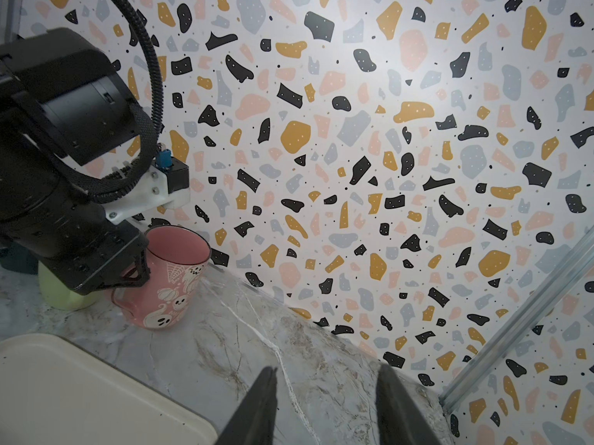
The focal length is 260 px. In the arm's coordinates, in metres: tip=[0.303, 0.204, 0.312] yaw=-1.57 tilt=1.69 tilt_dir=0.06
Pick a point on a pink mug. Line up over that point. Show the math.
Pink mug: at (153, 305)
Spot straight below the gripper: below the picture
Gap right in the picture: about -0.142 m
Gap up in the picture: about 0.229 m
Picture right, in the arm's axes = (cos(yaw), sin(yaw)) = (cos(-1.57), sin(-1.57)) = (0.001, -1.000)
Picture up, in the arm's axes = (-sin(yaw), cos(yaw)) = (1.000, 0.001)
Move = gap right * picture right + gap up * picture up = -0.142 * (0.001, -1.000) + 0.229 * (1.000, 0.001) = (0.229, 0.142) m
New position = tip + move = (0.303, 0.204) + (0.229, 0.142) = (0.532, 0.346) m
Length of the move = sqrt(0.229^2 + 0.142^2) = 0.269 m
Already lined up (within 0.02 m)? 0.269 >= 0.02, so no
